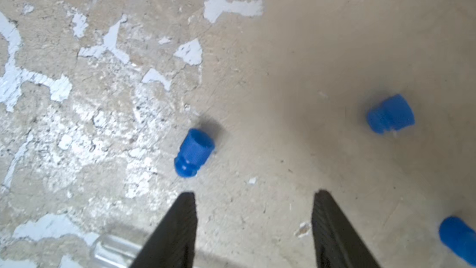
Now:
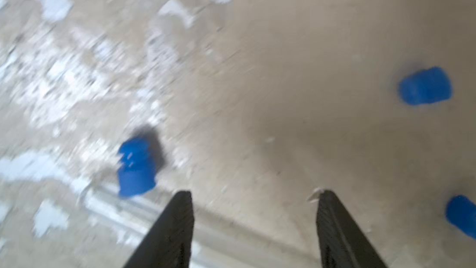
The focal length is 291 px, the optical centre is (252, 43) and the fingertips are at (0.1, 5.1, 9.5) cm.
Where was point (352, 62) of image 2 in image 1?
[318, 99]
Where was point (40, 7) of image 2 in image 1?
[48, 92]
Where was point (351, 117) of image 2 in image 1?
[325, 151]
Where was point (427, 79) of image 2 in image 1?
[391, 107]
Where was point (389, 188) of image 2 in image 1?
[375, 216]
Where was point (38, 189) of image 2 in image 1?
[59, 245]
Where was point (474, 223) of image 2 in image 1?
[464, 245]
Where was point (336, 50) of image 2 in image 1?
[301, 91]
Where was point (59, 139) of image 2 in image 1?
[72, 200]
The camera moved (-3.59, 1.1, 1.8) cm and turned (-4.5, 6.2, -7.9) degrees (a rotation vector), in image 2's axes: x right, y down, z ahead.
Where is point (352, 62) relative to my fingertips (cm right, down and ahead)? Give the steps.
Match in image 1: (318, 99)
Lens distortion: small
With the camera's turn undone = (318, 99) rotated by (4.5, -6.2, 7.9) degrees = (279, 81)
Disparity in x = 279 - 352 = -73 px
Pixels from centre = 279 - 252 = 27 px
Depth = (focal length * move right - pixels from centre * move ahead) / disparity = (291 * (-3.59) - 27 * 1.8) / (-73) = (-1044.69 - 48.6) / (-73) = -1093.29 / (-73) = 15.0 cm
Right of the camera = (x - centre x) * depth / focal length = (352 - 252) * 15.0 / 291 = 5.2 cm
Down from the camera = (y - centre y) * depth / focal length = (62 - 43) * 15.0 / 291 = 1.0 cm
From the fingertips = (right, down, depth) - fingertips = (5.2, 1.0, 15.0) - (0.1, 5.1, 9.5) = (5.1, -4.1, 5.5) cm
If I closed now, would that point be between the fingertips? no
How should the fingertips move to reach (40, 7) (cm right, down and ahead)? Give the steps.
Match in image 1: (48, 92)
Lens distortion: small
With the camera's turn undone = (48, 92) rotated by (4.5, -6.2, 7.9) degrees = (-5, 39)
Disparity in x = -5 - 40 = -45 px
Pixels from centre = -5 - 252 = -257 px
Depth = (focal length * move right - pixels from centre * move ahead) / disparity = (291 * (-3.59) - (-257) * 1.8) / (-45) = (-1044.69 - (-462.6)) / (-45) = -582.09 / (-45) = 12.9 cm
Right of the camera = (x - centre x) * depth / focal length = (40 - 252) * 12.9 / 291 = -9.4 cm
Down from the camera = (y - centre y) * depth / focal length = (7 - 43) * 12.9 / 291 = -1.6 cm
From the fingertips = (right, down, depth) - fingertips = (-9.4, -1.6, 12.9) - (0.1, 5.1, 9.5) = (-9.5, -6.7, 3.4) cm
If I closed now, would that point be between the fingertips? no
